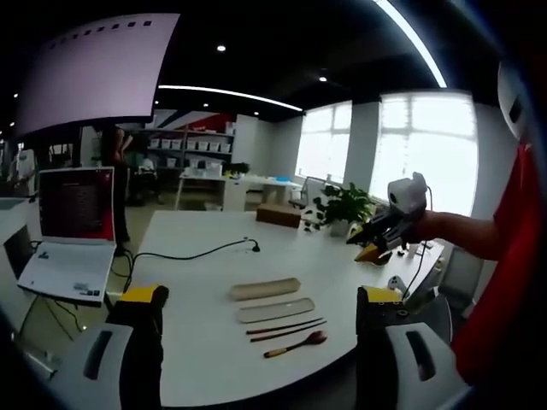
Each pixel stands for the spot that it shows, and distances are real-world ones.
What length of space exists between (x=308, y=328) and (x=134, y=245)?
7.937 feet

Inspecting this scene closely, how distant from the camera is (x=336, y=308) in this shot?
49.3cm

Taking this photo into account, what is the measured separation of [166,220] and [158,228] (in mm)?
125

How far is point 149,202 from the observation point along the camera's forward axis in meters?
3.682

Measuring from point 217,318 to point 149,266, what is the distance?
1.141 feet

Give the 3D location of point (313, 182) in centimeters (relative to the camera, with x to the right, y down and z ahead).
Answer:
(91.8, -47.9, 345.4)

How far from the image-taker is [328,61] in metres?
2.108

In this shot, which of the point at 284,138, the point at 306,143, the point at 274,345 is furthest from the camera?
the point at 284,138

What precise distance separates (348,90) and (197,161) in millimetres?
4760

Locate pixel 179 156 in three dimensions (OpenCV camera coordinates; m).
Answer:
(-2.798, -1.613, 5.210)

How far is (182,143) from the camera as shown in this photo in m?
5.155

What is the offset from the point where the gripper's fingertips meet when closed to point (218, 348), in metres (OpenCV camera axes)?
(-0.110, 0.281, 0.192)

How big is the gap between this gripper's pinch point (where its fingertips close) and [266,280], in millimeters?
542

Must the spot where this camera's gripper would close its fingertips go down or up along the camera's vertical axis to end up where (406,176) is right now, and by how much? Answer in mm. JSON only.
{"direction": "up", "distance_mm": 494}

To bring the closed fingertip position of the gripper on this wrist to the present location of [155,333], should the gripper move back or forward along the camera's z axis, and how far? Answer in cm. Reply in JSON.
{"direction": "back", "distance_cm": 6.8}

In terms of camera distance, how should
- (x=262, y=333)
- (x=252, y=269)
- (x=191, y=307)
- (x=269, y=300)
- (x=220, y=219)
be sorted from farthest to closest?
(x=220, y=219)
(x=252, y=269)
(x=269, y=300)
(x=191, y=307)
(x=262, y=333)

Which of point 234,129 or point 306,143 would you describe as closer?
point 306,143

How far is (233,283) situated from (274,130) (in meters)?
6.340

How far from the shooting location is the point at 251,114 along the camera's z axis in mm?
5835

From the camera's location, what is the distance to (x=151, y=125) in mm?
4742

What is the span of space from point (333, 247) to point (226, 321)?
75.8 centimetres

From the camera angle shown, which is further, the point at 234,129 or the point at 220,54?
the point at 234,129

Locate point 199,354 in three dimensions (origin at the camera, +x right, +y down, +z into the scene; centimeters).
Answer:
(-15.2, 33.4, 28.6)

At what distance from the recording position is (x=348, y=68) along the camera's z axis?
213.4 cm

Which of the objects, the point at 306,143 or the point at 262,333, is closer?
the point at 262,333

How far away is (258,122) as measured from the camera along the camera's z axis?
19.435 ft

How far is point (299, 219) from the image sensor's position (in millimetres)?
1201
